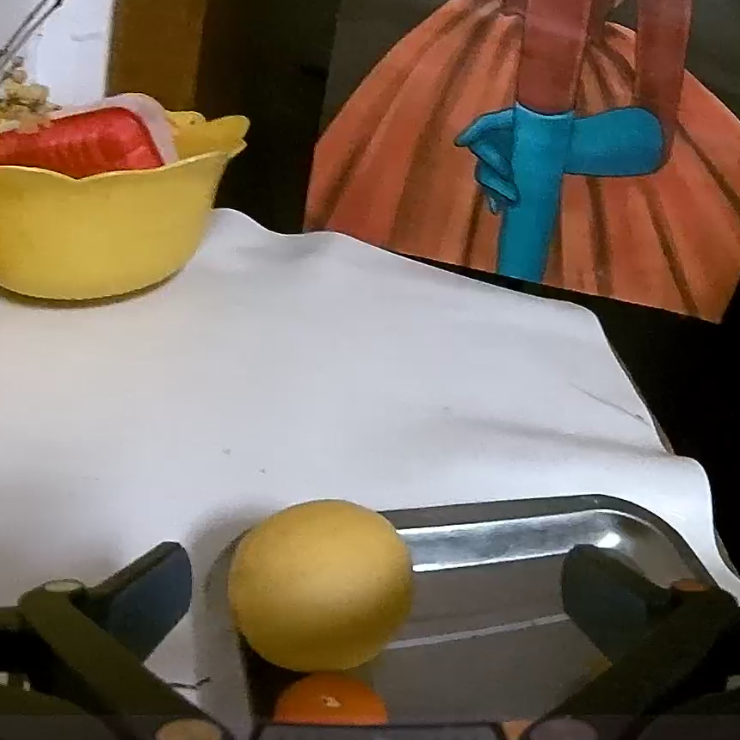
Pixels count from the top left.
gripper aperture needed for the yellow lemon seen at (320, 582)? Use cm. 6 centimetres.
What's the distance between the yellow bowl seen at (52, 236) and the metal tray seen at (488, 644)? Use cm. 30 centimetres.
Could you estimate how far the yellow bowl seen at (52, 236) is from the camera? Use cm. 32 centimetres.
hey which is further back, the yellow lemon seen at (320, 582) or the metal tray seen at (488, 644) The metal tray.
